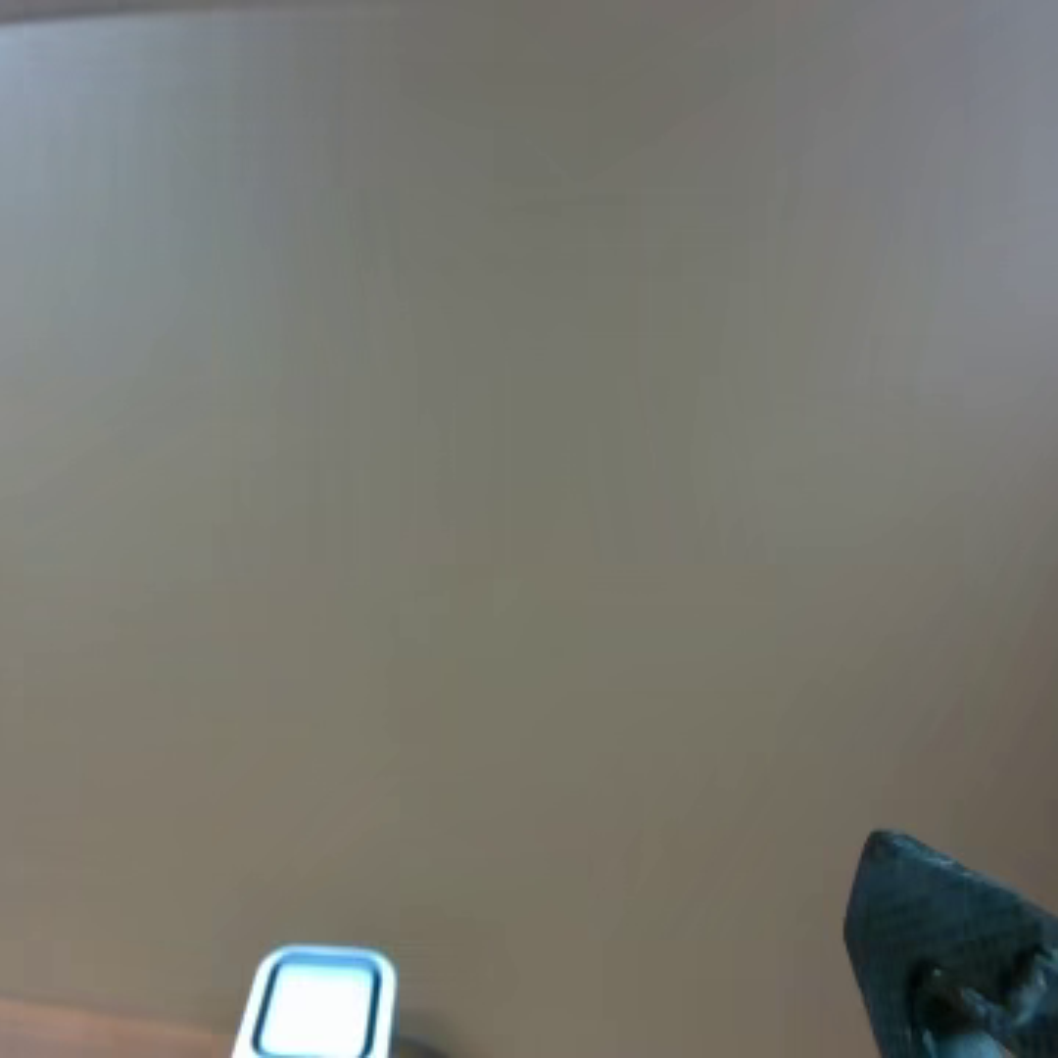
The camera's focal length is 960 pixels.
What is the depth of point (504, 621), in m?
0.627
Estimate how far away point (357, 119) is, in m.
0.625
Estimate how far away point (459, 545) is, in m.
0.632
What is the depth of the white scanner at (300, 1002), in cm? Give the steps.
Real size ≈ 9.1 cm
Edge pixels: (248, 1002), (395, 1002)
Size in pixels = 395 − 248 = 147 px
Depth = focal length × real size ÷ size in pixels = 960 × 9.1 ÷ 147 = 59.4 cm
